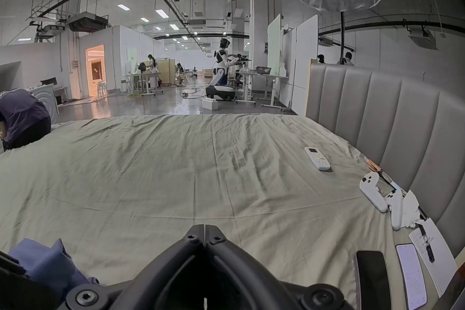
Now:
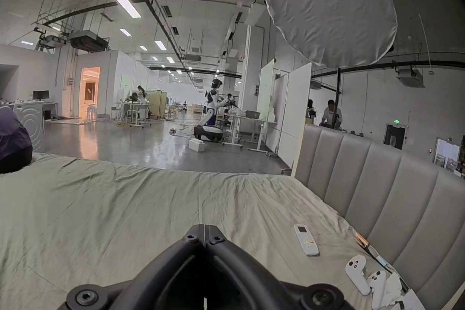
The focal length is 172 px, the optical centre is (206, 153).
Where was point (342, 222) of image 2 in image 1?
[353, 150]
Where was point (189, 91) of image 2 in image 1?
[198, 56]
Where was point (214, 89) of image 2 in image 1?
[223, 49]
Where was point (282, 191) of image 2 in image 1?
[293, 125]
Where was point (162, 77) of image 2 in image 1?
[168, 46]
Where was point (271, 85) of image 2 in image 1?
[279, 41]
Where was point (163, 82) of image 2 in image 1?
[170, 51]
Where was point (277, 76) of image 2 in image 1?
[285, 32]
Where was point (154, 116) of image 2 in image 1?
[165, 84]
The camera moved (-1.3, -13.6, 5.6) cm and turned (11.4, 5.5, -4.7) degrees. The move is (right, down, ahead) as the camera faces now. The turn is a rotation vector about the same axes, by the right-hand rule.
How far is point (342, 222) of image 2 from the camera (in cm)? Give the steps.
In image 1: (353, 150)
Lens distortion: too large to triangulate
Estimated depth ~ 51.8 cm
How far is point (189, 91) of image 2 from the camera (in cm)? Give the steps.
In image 1: (198, 56)
Lens distortion: too large to triangulate
Estimated depth ~ 670.6 cm
